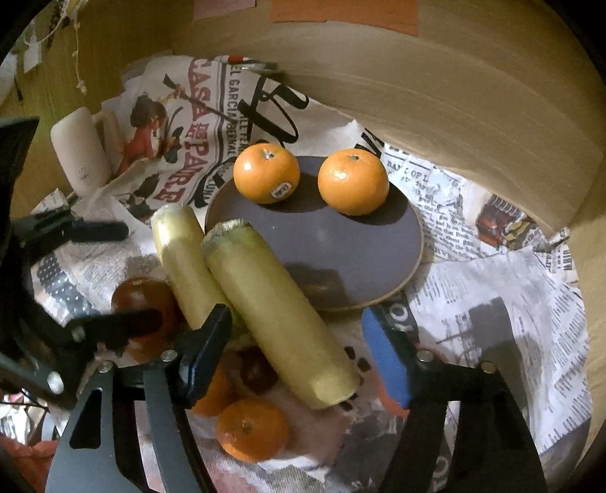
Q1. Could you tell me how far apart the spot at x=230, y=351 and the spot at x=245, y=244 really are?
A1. About 2.5 in.

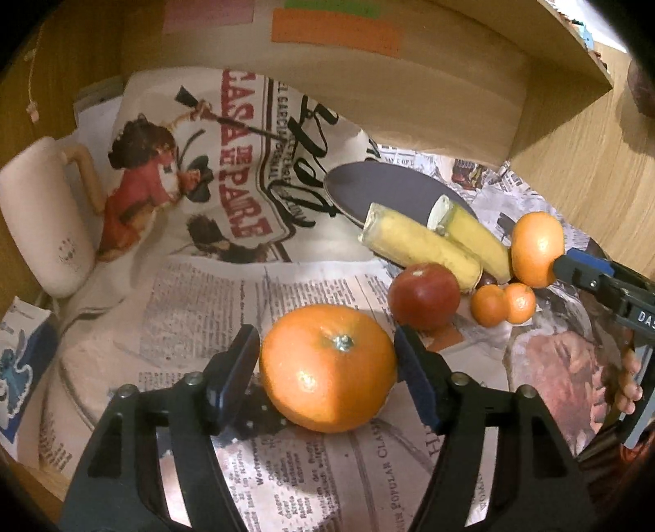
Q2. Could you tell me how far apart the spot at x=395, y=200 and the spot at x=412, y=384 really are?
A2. About 10.1 in.

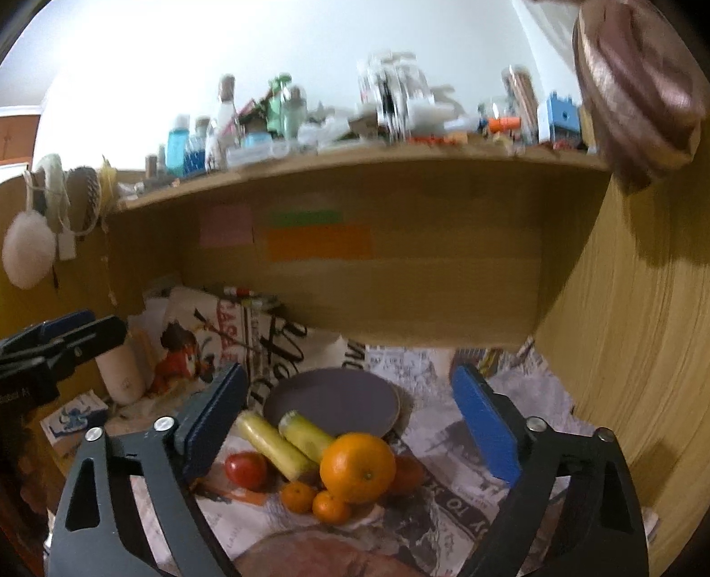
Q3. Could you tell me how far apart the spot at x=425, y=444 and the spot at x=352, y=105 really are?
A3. About 22.1 in.

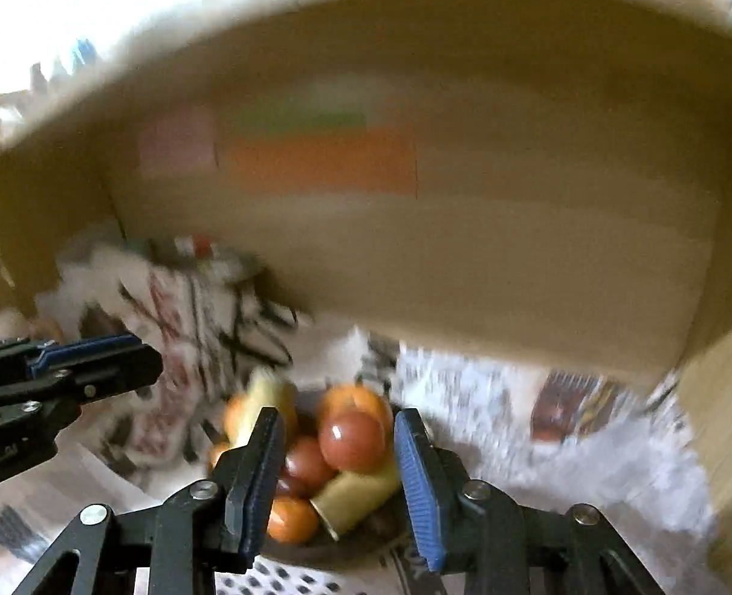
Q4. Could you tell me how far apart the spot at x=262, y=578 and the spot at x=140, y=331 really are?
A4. About 12.0 in.

